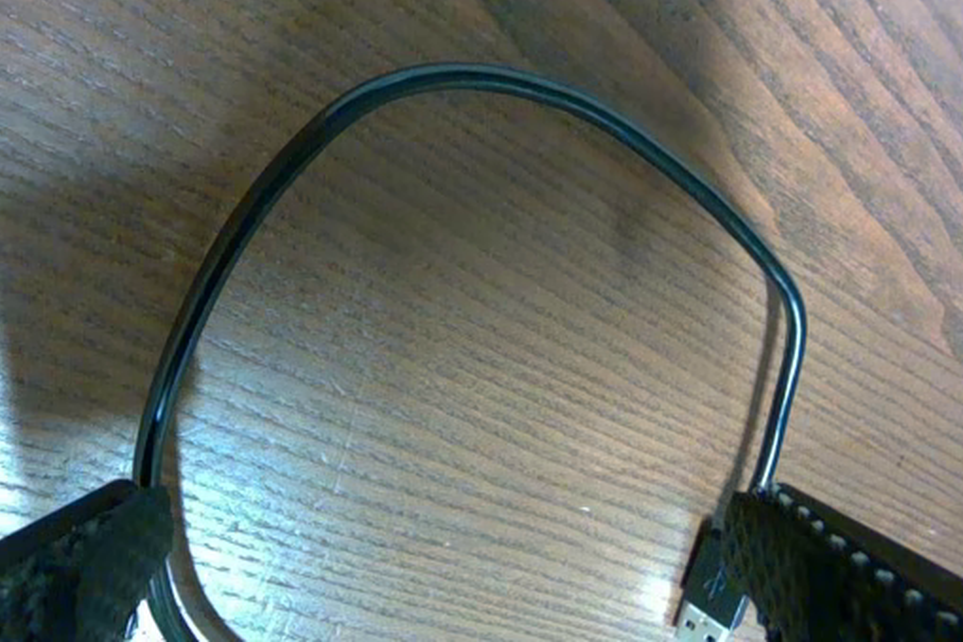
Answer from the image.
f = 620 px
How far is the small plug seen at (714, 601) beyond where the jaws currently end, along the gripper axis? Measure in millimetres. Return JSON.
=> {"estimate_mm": 42}
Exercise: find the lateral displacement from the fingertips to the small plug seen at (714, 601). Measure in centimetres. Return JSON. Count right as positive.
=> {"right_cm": 7.2}
